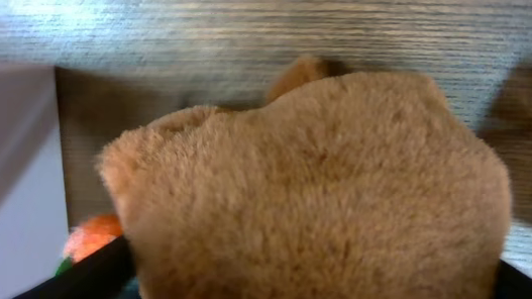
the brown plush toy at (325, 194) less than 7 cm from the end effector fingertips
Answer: yes
